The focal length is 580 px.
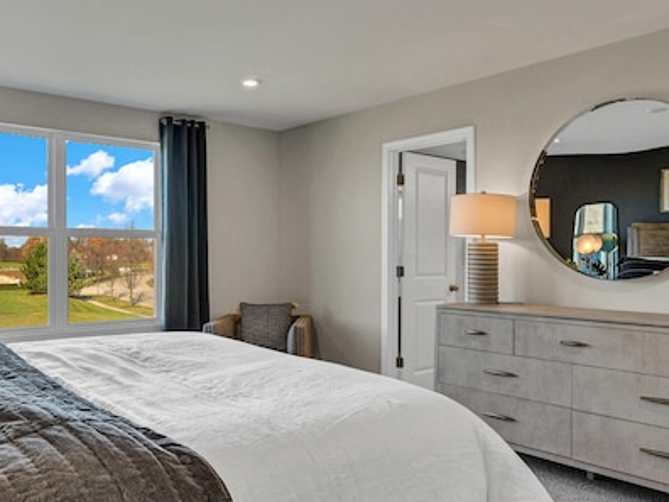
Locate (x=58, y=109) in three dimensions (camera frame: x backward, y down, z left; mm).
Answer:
(-4180, -1056, 2057)

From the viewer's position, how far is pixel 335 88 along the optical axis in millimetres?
4209

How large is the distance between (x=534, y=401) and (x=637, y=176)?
4.48 ft

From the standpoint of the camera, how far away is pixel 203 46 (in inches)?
128

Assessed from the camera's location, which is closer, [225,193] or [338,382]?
[338,382]

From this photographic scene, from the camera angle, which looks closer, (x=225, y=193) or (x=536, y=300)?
(x=536, y=300)

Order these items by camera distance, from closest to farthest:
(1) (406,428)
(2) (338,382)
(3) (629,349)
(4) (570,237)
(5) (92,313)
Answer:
1. (1) (406,428)
2. (2) (338,382)
3. (3) (629,349)
4. (4) (570,237)
5. (5) (92,313)

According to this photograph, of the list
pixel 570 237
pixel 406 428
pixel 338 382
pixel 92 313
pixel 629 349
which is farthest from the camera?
pixel 92 313

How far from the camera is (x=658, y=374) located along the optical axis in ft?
9.47

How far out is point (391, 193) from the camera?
4.69 metres

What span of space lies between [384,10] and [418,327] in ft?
8.95

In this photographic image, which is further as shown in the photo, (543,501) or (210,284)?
(210,284)

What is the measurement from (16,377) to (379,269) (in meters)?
3.23

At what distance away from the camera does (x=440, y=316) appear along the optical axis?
3719 mm

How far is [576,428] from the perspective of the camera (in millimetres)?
3132

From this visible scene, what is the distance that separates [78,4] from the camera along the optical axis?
2653 millimetres

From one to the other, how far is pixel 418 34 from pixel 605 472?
244 cm

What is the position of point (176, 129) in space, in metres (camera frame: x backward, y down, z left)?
(-4.74, -1.01, 1.31)

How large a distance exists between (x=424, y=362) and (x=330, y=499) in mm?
3706

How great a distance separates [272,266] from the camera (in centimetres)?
551

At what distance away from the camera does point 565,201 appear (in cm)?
367

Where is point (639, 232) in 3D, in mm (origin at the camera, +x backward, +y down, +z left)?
(-3382, -100, -1657)

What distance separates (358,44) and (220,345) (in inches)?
73.5
